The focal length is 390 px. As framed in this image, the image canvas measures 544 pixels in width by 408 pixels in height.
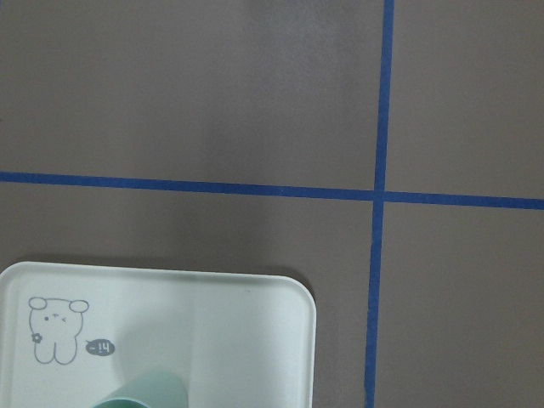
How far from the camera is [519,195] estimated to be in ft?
1.21

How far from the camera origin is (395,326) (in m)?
0.37

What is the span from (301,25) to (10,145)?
310 millimetres

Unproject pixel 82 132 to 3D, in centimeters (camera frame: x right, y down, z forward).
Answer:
(-18.7, -6.9, 38.5)

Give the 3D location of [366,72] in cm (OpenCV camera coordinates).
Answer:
(9.1, -12.5, 37.8)

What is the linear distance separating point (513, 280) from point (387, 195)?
5.61 inches

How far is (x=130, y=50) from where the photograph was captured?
1.267 ft

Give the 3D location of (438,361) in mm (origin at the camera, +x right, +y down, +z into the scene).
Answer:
(156, 149, 368)

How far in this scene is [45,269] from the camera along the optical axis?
37.7cm

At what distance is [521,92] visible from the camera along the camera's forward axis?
37.3 cm

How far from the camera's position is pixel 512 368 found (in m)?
0.36

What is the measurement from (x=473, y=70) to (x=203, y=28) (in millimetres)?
263

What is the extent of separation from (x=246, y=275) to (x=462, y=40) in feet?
1.00

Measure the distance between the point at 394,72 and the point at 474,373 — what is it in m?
0.29

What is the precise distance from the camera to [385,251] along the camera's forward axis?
37.2 cm

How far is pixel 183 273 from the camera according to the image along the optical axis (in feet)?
1.22

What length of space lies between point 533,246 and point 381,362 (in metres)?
0.18

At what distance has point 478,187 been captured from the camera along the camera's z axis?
37.1 cm
